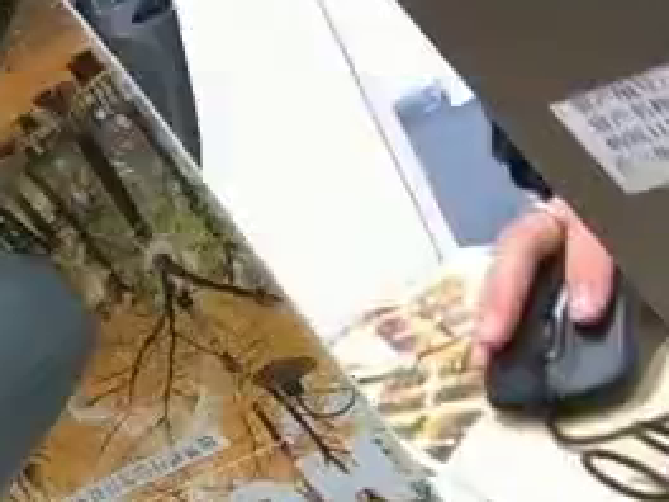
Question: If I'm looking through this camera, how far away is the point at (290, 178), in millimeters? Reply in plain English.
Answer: In camera coordinates, the point at (290, 178) has a depth of 648 mm.

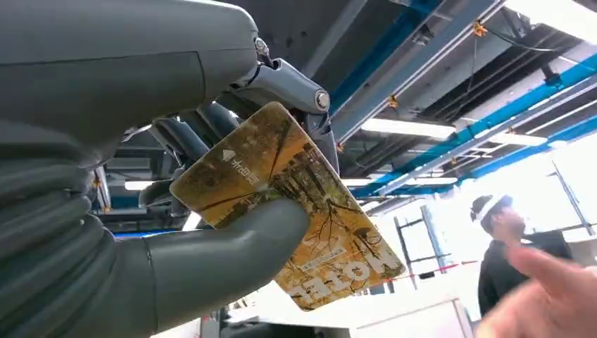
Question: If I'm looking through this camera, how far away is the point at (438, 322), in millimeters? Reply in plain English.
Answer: In camera coordinates, the point at (438, 322) has a depth of 459 mm.

